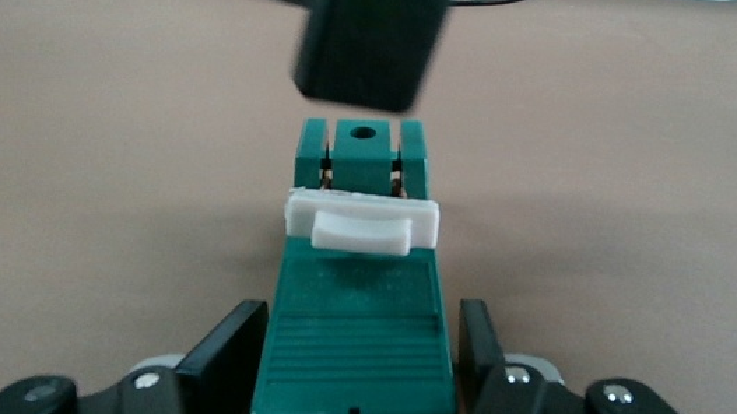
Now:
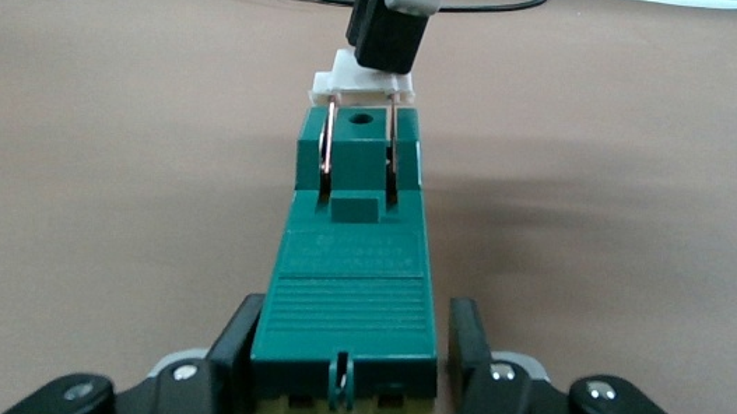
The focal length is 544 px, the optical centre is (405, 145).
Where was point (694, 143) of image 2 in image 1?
[699, 145]
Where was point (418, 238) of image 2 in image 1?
[428, 267]
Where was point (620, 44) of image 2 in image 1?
[615, 38]
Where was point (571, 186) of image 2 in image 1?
[577, 195]
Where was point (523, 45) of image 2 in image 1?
[518, 41]
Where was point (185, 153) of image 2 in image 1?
[168, 164]
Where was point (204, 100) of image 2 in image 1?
[188, 104]
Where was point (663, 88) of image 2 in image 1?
[663, 86]
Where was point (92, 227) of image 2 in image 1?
[69, 251]
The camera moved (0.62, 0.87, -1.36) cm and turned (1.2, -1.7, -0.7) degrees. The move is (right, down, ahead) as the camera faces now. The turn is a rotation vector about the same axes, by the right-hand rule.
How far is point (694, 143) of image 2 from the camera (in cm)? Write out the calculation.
In image 1: (699, 145)
Lens distortion: small
With the camera's turn undone = (699, 145) rotated by (-1.2, 1.7, 0.7) degrees = (720, 160)
Parallax in x = 720 - 694 = 26 px
Pixels from centre = 720 - 405 = 315 px
Depth = (focal length · move right - pixels from centre · move ahead) / parallax = (544 · 0.62 - 315 · (-1.36)) / 26 = (337.28 - (-428.4)) / 26 = 765.68 / 26 = 29.4 cm
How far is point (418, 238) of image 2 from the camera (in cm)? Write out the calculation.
In image 1: (428, 267)
Lens distortion: small
With the camera's turn undone = (428, 267) rotated by (-1.2, 1.7, 0.7) degrees = (443, 280)
Parallax in y = 280 - 238 = 42 px
Pixels from centre = 280 - 145 = 135 px
Depth = (focal length · move down - pixels from centre · move ahead) / parallax = (544 · 0.87 - 135 · (-1.36)) / 42 = (473.28 - (-183.6)) / 42 = 656.88 / 42 = 15.6 cm
